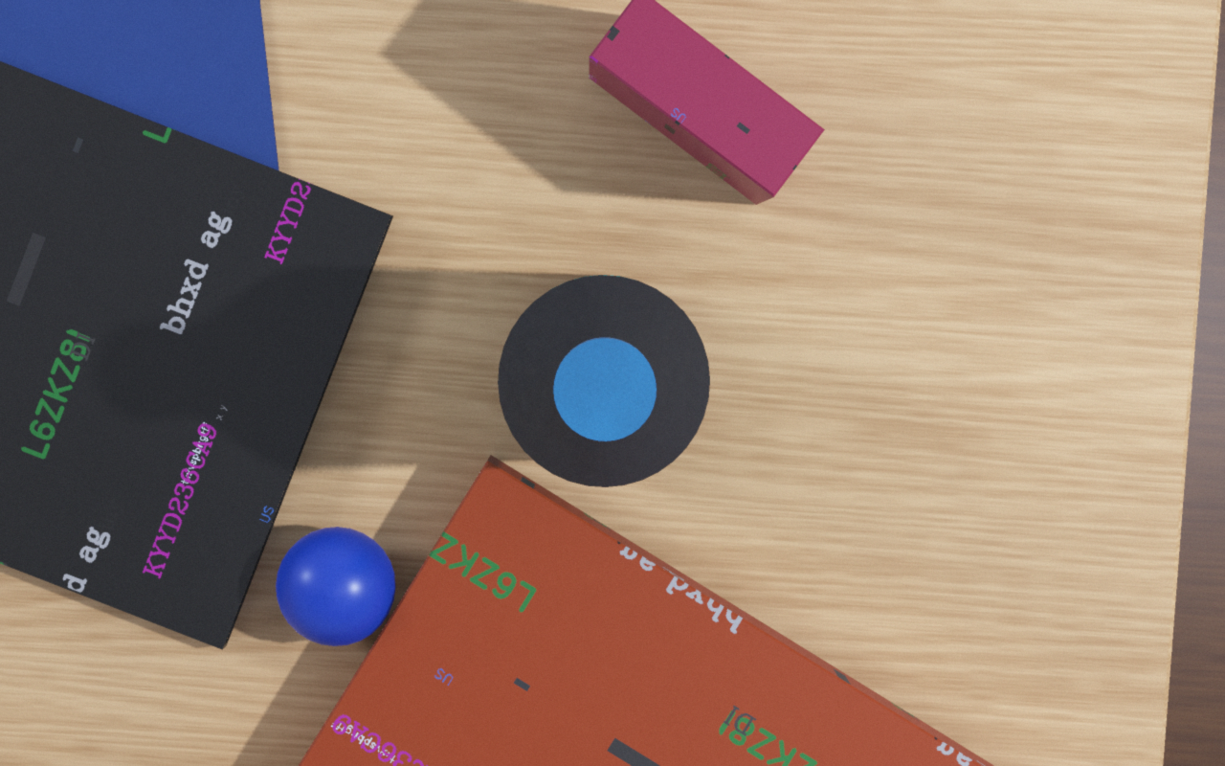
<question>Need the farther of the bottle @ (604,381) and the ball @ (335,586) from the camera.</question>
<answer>The ball is the more distant one.</answer>
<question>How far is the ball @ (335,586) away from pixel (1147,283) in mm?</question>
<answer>Looks like 316 mm.</answer>
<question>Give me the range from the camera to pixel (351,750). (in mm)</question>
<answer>Somewhere near 877 mm.</answer>
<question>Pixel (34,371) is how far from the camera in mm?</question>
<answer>The depth is 887 mm.</answer>
